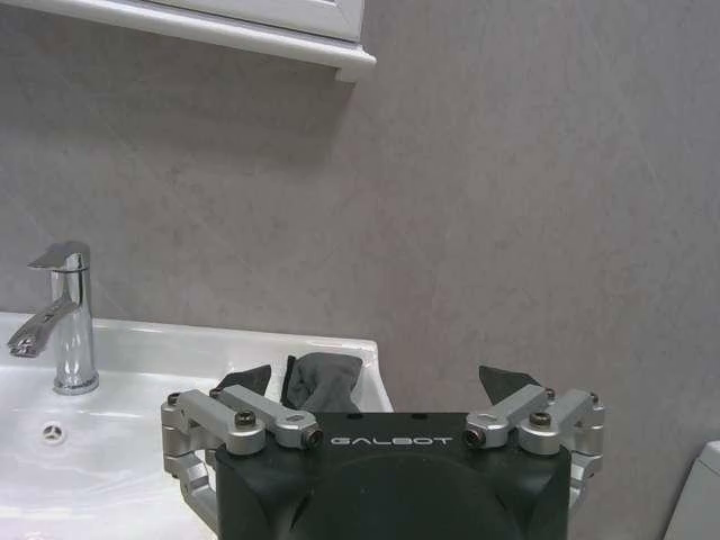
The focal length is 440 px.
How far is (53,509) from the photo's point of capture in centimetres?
51.3

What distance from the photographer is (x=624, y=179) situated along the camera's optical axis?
680 millimetres

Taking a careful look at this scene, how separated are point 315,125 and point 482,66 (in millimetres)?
244

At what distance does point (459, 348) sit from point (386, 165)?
319mm

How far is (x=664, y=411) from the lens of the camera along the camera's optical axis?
82.7 centimetres

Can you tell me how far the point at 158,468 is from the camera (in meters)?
0.536

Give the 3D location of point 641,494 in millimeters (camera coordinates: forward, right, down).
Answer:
(878, 593, 453)

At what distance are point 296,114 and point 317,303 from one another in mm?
268

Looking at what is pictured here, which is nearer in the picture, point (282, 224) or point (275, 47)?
point (275, 47)

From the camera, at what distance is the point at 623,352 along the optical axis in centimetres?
77.3

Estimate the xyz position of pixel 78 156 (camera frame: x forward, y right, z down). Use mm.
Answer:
(554, -348, -148)

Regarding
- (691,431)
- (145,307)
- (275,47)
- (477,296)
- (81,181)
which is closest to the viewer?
(275,47)

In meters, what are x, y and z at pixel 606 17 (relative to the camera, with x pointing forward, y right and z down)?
(0.607, 0.360, -0.360)

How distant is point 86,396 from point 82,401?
0.010 m

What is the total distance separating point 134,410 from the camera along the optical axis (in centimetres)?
54.8

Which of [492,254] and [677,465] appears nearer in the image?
[492,254]

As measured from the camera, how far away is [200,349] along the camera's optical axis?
623mm

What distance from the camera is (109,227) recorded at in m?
0.583

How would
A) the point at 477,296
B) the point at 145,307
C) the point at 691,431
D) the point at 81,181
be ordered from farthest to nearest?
the point at 691,431 > the point at 477,296 > the point at 145,307 > the point at 81,181

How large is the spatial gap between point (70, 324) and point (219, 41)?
0.374 meters

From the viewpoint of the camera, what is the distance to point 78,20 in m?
0.513

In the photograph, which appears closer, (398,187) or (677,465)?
(398,187)

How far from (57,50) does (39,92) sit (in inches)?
2.20
